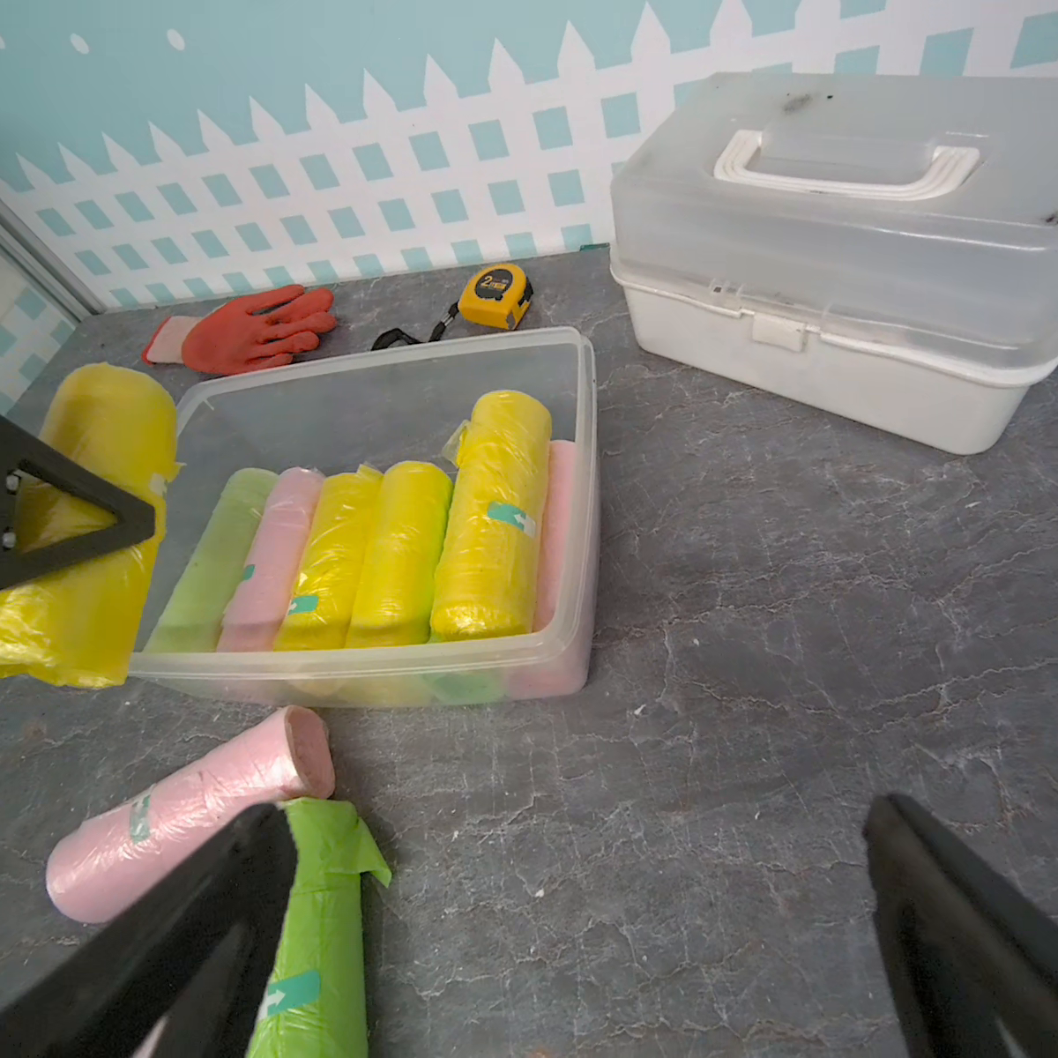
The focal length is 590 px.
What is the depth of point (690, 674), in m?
0.329
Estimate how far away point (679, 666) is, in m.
0.333
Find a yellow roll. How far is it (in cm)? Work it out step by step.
Pixel: (488, 563)
Endpoints: (449, 512), (539, 524)
Size in pixels = √((539 - 449)² + (524 - 512)²) = 91 px
Real size ≈ 4.7 cm
Depth = focal length × real size / size in pixels = 590 × 4.7 / 91 = 30.5 cm
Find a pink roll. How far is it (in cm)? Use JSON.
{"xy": [141, 839], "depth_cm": 30.1}
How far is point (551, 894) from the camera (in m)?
0.287
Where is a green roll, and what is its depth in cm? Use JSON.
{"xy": [312, 1019], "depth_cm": 24.7}
